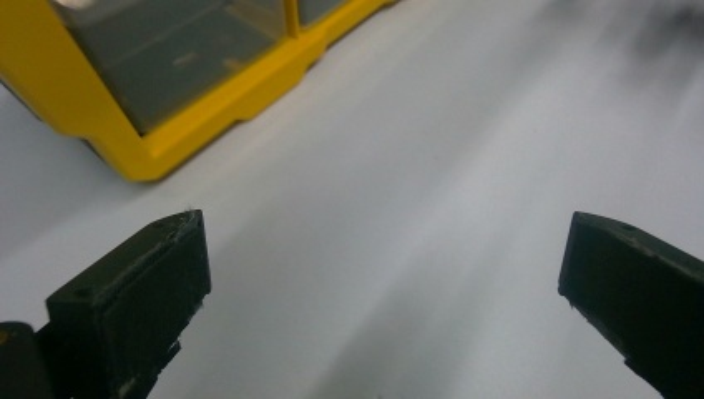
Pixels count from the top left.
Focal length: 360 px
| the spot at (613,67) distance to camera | 0.274m |
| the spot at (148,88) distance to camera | 0.173m |
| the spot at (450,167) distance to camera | 0.219m |
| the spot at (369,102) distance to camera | 0.248m |
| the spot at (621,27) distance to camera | 0.302m |
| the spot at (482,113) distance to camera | 0.245m |
